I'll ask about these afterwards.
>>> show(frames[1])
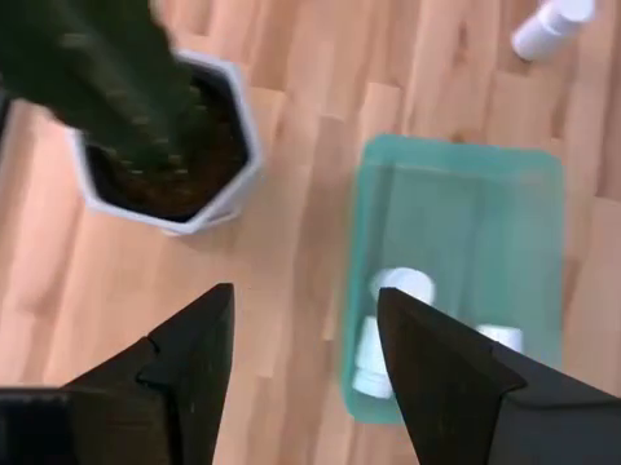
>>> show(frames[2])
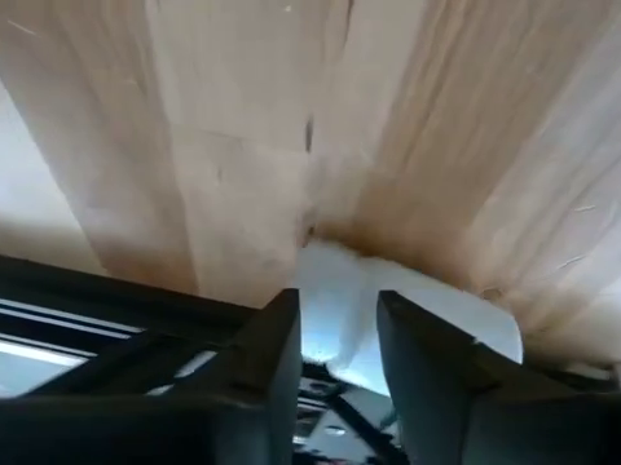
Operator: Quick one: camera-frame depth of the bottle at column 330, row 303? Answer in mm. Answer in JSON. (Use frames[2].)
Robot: {"value_mm": 132}
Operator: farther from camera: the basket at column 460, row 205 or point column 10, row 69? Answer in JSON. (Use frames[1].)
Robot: {"value": "basket at column 460, row 205"}
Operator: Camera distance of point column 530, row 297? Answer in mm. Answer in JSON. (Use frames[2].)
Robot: {"value_mm": 155}
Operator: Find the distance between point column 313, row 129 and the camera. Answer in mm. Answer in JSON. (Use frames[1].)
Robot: {"value_mm": 450}
